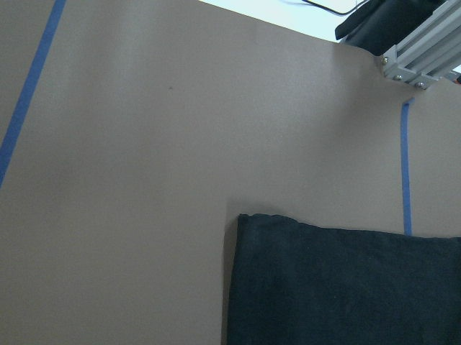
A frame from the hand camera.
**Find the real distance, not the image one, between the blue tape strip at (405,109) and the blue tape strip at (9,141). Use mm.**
426 millimeters.

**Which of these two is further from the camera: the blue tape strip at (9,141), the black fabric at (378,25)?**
The black fabric.

